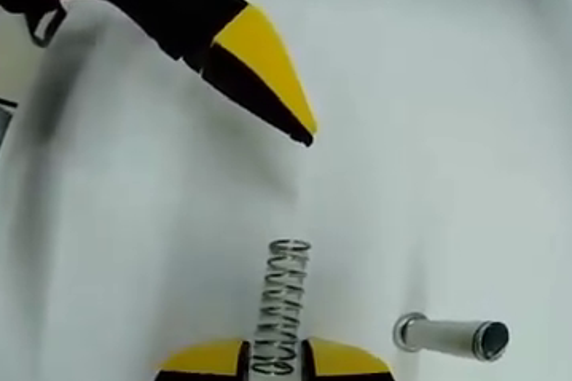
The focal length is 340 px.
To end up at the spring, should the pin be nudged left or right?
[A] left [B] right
[A]
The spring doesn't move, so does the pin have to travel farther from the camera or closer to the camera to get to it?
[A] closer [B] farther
[B]
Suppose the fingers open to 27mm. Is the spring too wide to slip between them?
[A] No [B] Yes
[A]
